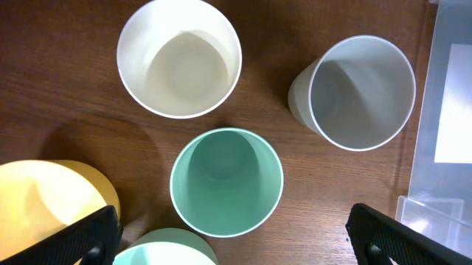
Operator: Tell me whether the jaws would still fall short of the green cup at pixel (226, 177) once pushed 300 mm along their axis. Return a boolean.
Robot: false
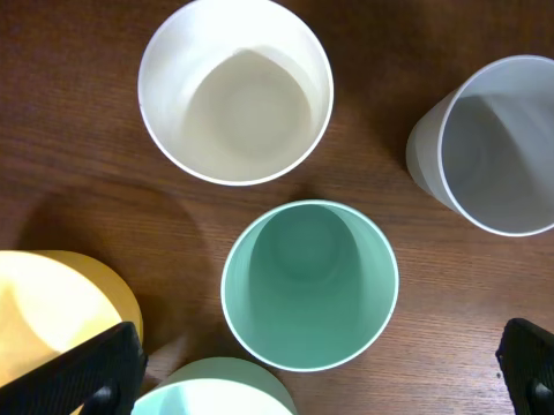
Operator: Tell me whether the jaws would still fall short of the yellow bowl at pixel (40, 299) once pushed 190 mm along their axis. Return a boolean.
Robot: false
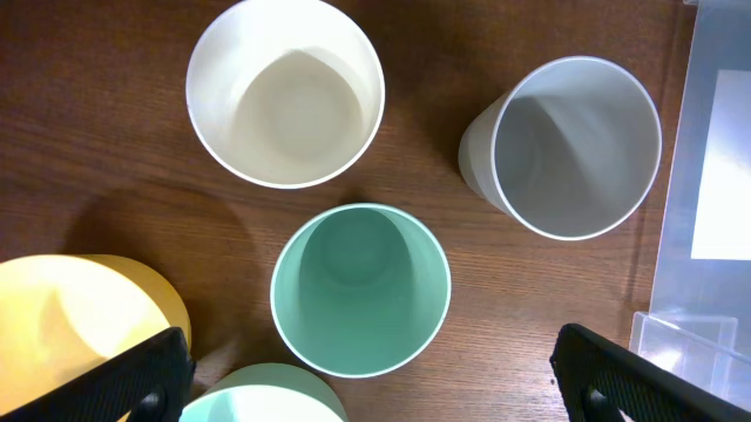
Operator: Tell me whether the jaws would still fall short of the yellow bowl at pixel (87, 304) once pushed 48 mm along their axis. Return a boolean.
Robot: true
